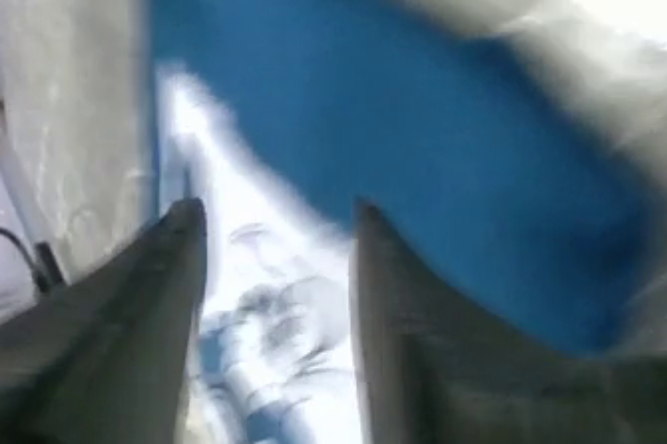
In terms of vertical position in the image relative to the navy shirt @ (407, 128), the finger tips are further down.
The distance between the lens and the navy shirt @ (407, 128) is 7 inches.
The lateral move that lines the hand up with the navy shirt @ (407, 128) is 1 inch right.
